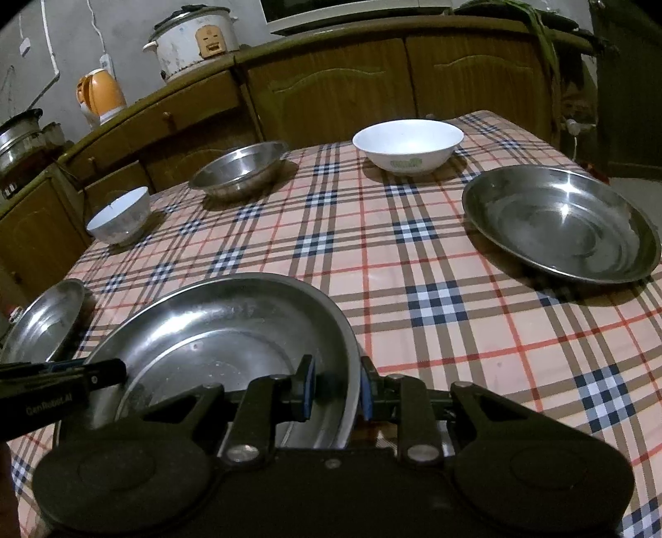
In the actual world, the orange kettle at (x=99, y=95) is how far from the white rice cooker at (x=195, y=42) in millimeters? Reply in plain English.
That's roughly 394 mm.
In the actual world, the large steel plate at (x=215, y=339) is how far from point (x=433, y=371) in millimeters? Reply in plain English.
That's roughly 145 mm.
In the actual world, point (x=330, y=223) is how far from point (x=176, y=99) in millimeters? Reply in plain English.
That's roughly 612 mm.
